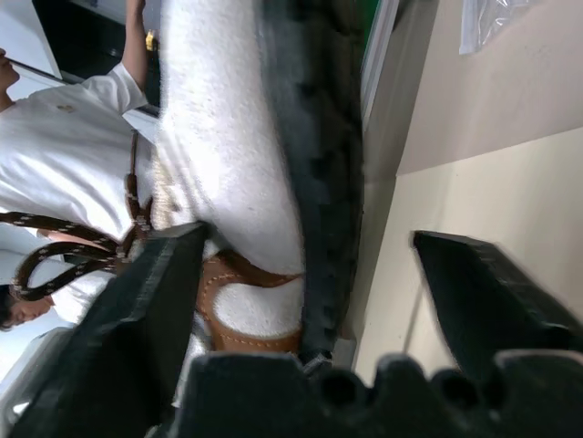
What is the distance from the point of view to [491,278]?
7.1cm

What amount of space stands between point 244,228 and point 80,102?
1.074 meters

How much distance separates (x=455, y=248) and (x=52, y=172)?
1.030 meters

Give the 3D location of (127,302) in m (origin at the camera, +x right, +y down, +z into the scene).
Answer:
(-0.028, 0.015, 0.063)

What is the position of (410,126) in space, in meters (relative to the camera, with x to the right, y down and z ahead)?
(0.131, -0.098, 0.386)

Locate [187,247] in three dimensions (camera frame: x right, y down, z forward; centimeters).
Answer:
(-2.4, 0.7, 8.5)

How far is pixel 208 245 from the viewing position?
10.8cm

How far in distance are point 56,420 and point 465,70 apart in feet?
1.226

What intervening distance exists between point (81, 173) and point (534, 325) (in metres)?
1.018

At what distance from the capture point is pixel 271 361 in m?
0.054

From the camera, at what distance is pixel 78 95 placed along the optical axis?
3.199 feet

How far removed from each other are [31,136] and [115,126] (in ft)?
0.649

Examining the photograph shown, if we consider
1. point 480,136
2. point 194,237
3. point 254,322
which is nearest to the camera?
point 194,237

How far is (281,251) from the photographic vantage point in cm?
10.5

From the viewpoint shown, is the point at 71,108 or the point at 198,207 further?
the point at 71,108

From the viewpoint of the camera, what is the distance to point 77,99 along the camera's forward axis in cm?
96.9

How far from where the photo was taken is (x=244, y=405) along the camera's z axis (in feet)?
0.154

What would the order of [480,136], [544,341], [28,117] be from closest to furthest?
[544,341] < [480,136] < [28,117]

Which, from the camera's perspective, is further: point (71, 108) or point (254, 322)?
point (71, 108)

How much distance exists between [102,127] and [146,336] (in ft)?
3.427

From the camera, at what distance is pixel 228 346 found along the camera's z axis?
0.124 metres

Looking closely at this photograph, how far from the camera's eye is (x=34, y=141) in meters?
0.896

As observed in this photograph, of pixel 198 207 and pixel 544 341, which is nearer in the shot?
pixel 544 341
